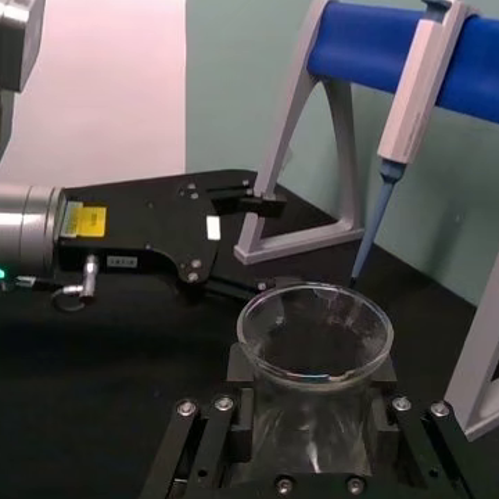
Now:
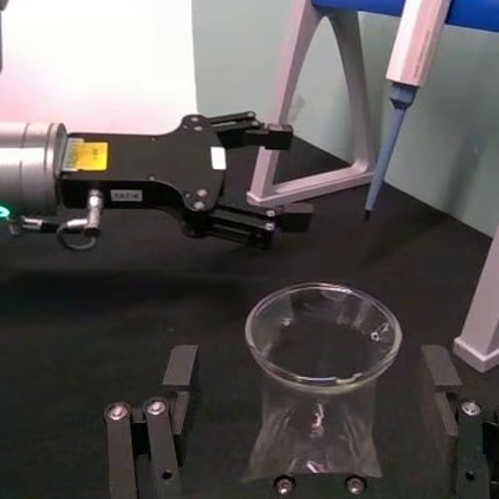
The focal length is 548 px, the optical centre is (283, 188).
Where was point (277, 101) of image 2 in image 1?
[269, 161]
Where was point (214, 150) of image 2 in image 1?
[209, 219]
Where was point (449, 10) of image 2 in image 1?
[439, 94]
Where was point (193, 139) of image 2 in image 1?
[189, 207]
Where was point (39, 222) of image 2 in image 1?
[32, 280]
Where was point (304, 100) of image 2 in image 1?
[293, 153]
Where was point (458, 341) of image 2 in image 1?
hidden
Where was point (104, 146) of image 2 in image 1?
[103, 211]
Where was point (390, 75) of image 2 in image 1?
[381, 151]
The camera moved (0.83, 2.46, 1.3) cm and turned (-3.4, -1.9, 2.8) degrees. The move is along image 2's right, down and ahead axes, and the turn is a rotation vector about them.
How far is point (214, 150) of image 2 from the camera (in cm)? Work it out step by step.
In image 1: (209, 219)
Lens distortion: small
Corrected for the turn = (209, 219) rotated by (3.4, 1.9, -2.8) degrees = (228, 190)
Parallax in y = 190 - 150 = 40 px
Pixels from centre = 190 - 188 = 2 px
Depth = (focal length * move down - pixels from centre * move ahead) / parallax = (548 * 2.46 - 2 * 1.3) / 40 = (1348.08 - 2.6) / 40 = 1345.48 / 40 = 33.6 cm
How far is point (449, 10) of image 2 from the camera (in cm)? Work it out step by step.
In image 1: (439, 94)
Lens distortion: small
Corrected for the turn = (439, 94) rotated by (3.4, 1.9, -2.8) degrees = (455, 51)
Parallax in y = 51 - 10 = 41 px
Pixels from centre = 51 - 188 = -137 px
Depth = (focal length * move down - pixels from centre * move ahead) / parallax = (548 * 2.46 - (-137) * 1.3) / 41 = (1348.08 - (-178.1)) / 41 = 1526.18 / 41 = 37.2 cm
